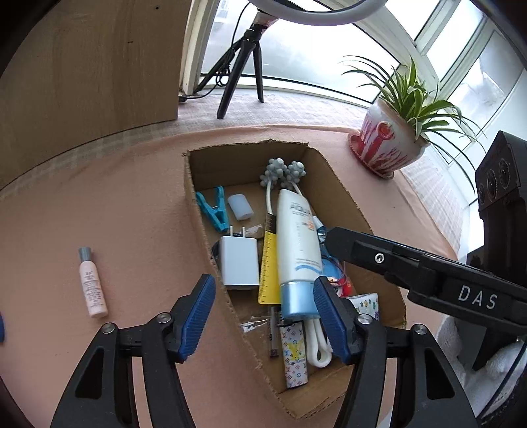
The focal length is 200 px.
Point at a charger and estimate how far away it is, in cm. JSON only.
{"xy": [238, 253], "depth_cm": 18.2}
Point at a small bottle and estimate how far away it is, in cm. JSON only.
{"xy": [97, 296], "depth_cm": 12.9}
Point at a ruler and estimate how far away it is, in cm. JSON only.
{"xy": [269, 287], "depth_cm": 18.0}
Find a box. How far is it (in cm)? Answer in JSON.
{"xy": [235, 167], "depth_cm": 22.9}
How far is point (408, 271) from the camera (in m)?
0.069
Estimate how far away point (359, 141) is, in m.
0.415
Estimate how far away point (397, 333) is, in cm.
6.3
